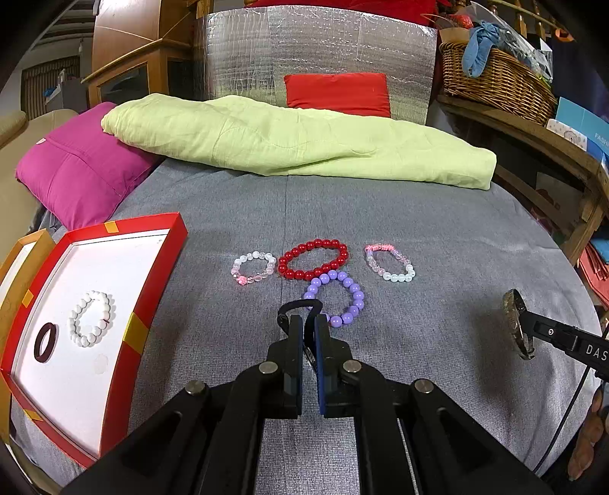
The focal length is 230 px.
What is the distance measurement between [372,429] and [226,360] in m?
0.14

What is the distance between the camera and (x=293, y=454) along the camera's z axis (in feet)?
0.36

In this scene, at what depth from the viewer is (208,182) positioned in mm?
373

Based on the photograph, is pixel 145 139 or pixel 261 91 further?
pixel 261 91

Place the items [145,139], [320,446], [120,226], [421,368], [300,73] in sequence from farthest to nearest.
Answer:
[300,73], [145,139], [120,226], [421,368], [320,446]

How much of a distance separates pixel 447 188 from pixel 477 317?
33.5cm

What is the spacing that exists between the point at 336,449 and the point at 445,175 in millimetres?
497

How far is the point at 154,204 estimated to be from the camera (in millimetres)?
320

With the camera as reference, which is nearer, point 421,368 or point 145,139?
point 421,368

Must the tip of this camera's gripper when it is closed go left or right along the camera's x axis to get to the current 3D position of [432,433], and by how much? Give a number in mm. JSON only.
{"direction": "right", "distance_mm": 36}

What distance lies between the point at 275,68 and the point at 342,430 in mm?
1064

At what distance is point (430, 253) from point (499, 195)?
43.4cm

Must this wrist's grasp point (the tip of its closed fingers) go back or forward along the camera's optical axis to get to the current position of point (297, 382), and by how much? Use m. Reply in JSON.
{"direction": "back", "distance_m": 0.055}

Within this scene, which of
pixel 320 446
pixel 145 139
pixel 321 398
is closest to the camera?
pixel 321 398

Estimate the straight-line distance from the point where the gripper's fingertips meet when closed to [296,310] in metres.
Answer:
0.04

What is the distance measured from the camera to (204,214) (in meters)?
0.30

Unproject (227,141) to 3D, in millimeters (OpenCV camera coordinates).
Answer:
(-133, -208, 352)

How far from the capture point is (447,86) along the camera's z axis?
551mm

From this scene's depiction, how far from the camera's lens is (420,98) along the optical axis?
72.5cm

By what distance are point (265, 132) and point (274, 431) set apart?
0.43 meters

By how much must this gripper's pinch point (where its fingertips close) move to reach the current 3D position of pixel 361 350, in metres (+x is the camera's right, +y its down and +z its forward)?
(0.043, 0.033, 0.033)

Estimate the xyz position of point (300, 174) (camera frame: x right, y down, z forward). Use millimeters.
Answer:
(-7, -158, 405)

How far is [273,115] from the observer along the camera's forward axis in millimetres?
427

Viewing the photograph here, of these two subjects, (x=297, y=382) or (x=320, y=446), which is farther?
(x=320, y=446)

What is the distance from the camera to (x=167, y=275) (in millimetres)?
202

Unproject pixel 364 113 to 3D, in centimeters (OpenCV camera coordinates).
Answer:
(22.4, -55.4, 72.6)

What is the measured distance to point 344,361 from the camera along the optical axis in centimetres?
8.5
